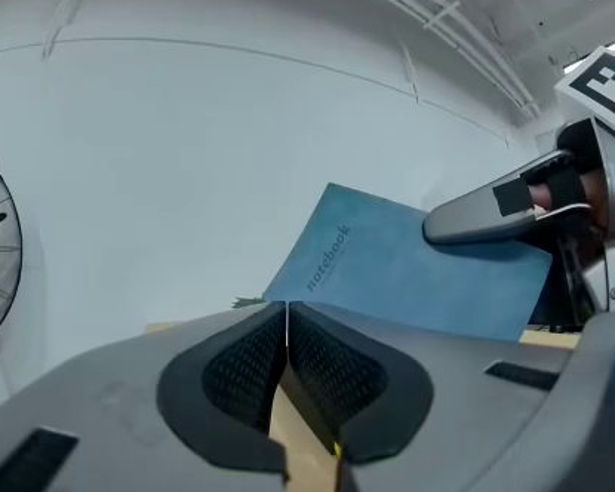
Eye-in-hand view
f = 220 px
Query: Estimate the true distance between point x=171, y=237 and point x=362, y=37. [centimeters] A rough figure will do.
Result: 198 cm
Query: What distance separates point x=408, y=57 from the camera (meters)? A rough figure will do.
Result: 1.53 m
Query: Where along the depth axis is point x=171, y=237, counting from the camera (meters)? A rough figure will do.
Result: 0.80 m
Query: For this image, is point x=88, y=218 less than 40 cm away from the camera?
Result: no
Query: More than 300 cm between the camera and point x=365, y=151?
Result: no
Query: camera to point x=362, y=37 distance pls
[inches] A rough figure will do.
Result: 51 in
